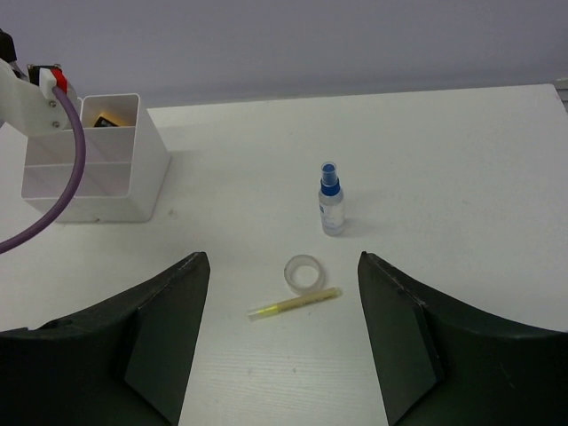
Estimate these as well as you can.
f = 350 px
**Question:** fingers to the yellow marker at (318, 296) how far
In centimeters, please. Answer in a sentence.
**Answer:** The distance separating the yellow marker at (318, 296) from the fingertips is 30.5 cm.

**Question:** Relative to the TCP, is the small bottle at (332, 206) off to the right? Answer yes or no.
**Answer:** Yes.

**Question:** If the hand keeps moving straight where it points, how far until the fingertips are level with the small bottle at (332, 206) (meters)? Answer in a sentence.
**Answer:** The fingertips would draw even with the small bottle at (332, 206) after a forward move of 0.204 m.

